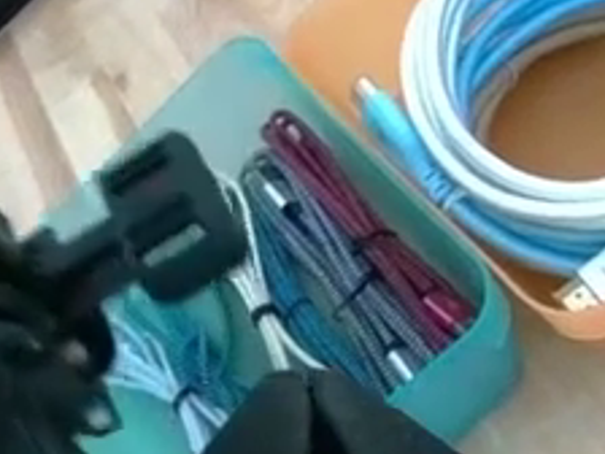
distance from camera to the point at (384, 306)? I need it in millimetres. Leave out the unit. 353
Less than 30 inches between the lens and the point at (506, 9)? Yep
